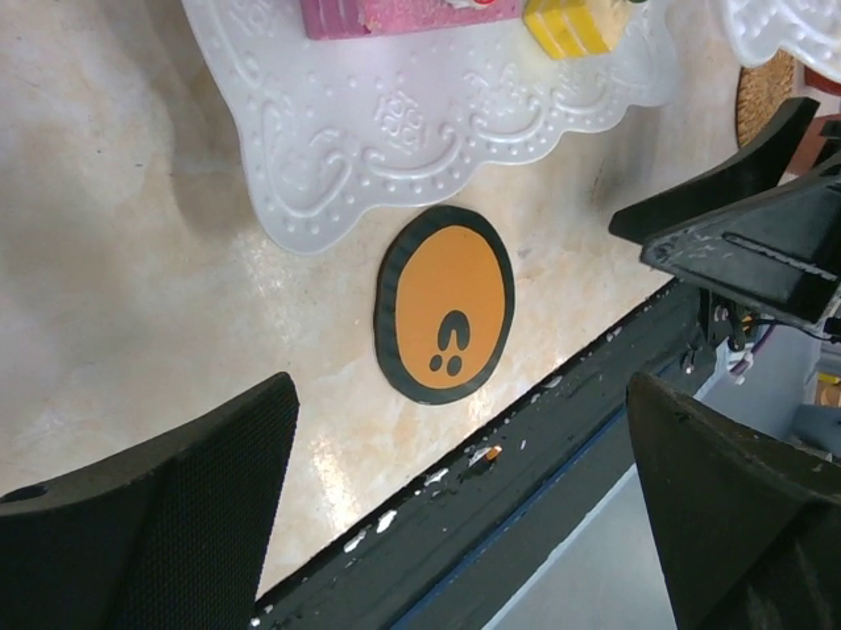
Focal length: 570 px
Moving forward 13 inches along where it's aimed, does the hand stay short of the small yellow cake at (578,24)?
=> no
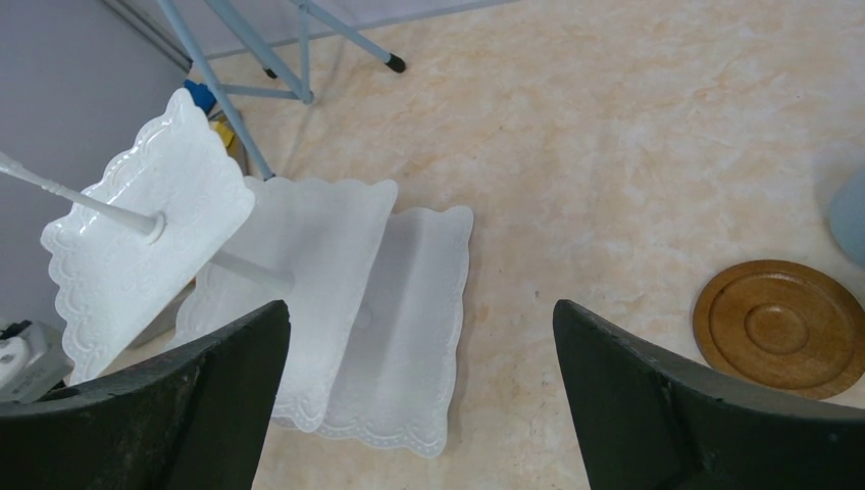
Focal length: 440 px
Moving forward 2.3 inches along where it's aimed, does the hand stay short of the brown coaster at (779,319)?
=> yes
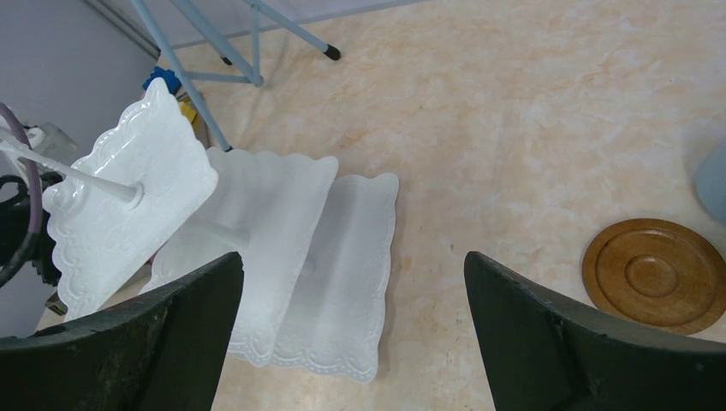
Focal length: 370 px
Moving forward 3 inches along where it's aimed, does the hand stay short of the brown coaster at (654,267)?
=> yes
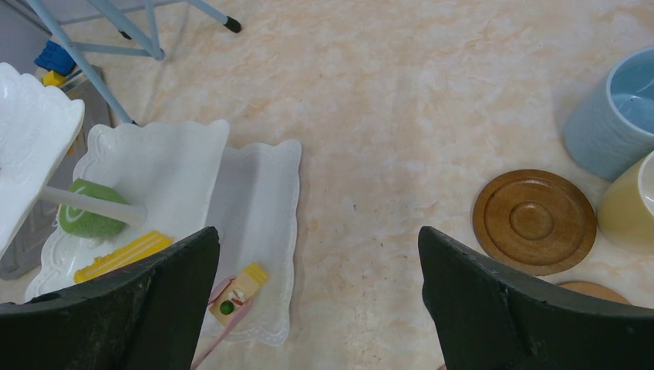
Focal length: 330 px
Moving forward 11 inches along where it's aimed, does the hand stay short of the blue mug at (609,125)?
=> no
